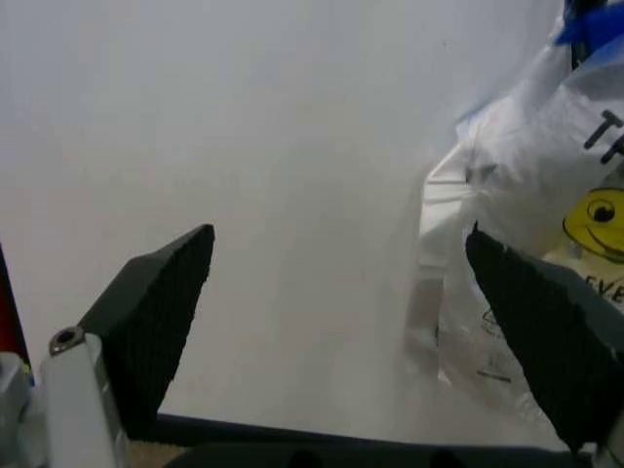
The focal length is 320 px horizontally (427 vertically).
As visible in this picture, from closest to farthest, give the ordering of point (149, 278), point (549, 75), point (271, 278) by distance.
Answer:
point (149, 278), point (549, 75), point (271, 278)

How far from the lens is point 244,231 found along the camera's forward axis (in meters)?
0.478

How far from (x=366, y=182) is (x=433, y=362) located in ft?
0.696

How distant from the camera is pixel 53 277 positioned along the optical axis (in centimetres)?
51.6

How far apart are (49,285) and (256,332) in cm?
35.1

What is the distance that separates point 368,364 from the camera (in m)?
0.524

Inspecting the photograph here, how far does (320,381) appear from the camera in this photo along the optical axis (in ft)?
1.768

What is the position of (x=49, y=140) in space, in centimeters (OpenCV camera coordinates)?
(-38.0, -10.4, 45.4)

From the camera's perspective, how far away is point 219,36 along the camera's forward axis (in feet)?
1.338

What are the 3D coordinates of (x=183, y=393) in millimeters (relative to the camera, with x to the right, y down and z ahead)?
(-227, 211, 564)

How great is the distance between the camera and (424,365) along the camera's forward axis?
0.448 metres

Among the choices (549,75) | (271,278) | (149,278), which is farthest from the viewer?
(271,278)

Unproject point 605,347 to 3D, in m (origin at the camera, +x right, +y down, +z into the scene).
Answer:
(0.068, 0.019, 0.073)

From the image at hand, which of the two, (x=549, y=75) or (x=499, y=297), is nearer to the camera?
(x=499, y=297)

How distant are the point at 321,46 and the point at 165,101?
0.723 ft

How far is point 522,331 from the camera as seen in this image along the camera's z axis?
0.315 ft

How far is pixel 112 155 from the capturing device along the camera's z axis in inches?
17.96

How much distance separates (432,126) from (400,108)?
0.047 m

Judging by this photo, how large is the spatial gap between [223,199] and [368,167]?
0.212 metres

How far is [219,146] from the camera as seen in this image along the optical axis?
44.6 centimetres

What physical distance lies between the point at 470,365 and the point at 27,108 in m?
0.683

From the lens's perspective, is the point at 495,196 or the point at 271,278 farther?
the point at 271,278

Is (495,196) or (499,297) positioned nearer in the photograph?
(499,297)
